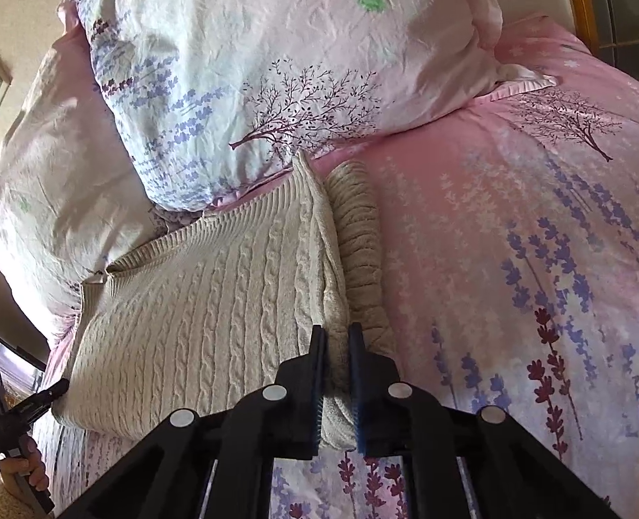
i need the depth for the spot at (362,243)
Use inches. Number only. 6.7
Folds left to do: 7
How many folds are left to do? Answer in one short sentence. There are 7 folds left to do.
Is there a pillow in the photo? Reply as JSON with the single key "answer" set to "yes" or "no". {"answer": "yes"}
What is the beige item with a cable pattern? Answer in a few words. A folded knit garment
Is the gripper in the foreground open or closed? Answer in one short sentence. The gripper is mostly closed, with only a narrow gap between its jaws.
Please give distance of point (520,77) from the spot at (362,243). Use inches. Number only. 10.4
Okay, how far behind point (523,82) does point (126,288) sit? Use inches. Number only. 4.7
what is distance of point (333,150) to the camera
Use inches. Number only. 10.8
